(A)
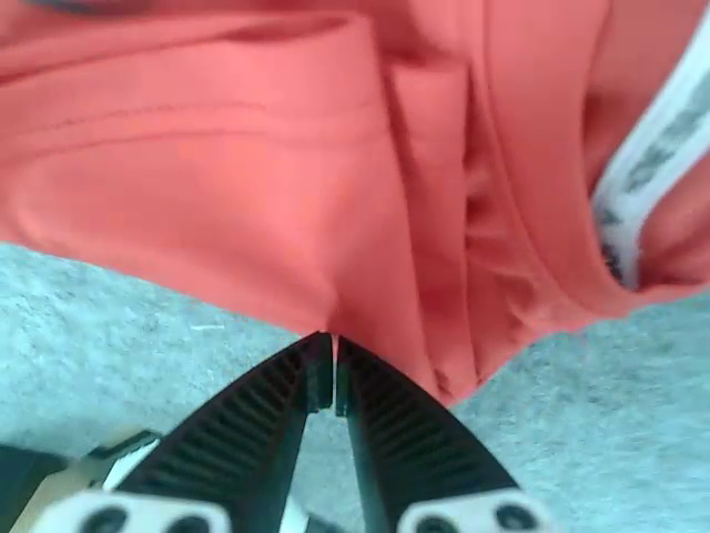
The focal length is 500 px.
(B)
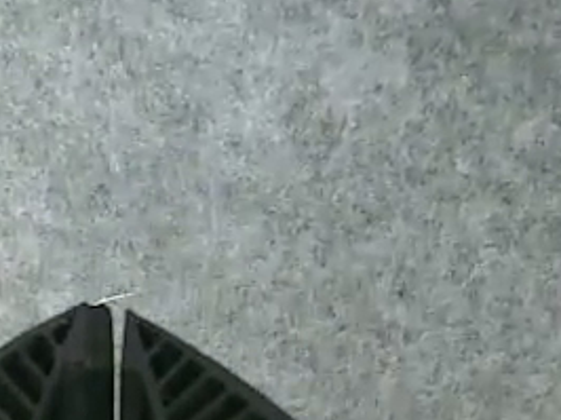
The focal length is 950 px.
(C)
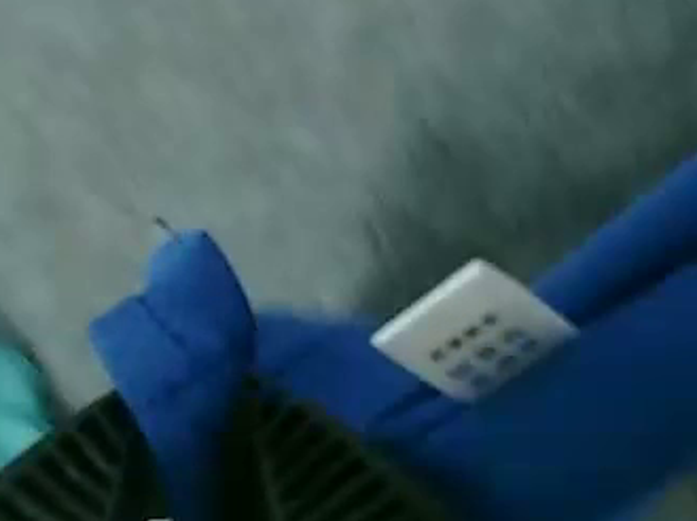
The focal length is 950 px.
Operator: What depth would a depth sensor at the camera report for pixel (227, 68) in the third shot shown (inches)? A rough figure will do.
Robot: 14 inches or so.
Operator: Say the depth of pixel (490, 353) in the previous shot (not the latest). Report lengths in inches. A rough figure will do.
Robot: It's about 10 inches away.
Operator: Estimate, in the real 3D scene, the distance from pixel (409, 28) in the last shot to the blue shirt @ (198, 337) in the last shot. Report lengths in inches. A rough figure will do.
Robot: Just about 9 inches.
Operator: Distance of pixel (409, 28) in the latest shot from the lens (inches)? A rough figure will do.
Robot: 13 inches from the camera.
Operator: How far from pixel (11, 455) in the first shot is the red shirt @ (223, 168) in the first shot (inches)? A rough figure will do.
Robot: I get 10 inches.
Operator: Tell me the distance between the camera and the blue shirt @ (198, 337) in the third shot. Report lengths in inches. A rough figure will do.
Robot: 5 inches, roughly.
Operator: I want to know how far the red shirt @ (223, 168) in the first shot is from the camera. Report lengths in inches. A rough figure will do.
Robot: The camera is 5 inches from the red shirt @ (223, 168) in the first shot.
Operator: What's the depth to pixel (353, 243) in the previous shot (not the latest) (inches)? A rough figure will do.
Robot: Roughly 10 inches.
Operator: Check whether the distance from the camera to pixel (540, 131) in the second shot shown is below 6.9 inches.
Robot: no
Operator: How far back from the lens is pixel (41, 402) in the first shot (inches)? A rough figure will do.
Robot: Maybe 10 inches.
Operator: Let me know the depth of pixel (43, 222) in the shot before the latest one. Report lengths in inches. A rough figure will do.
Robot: 10 inches from the camera.
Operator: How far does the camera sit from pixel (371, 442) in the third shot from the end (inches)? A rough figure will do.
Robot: It's 4 inches away.
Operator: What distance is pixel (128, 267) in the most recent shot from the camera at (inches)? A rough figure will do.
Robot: Depth: 13 inches.
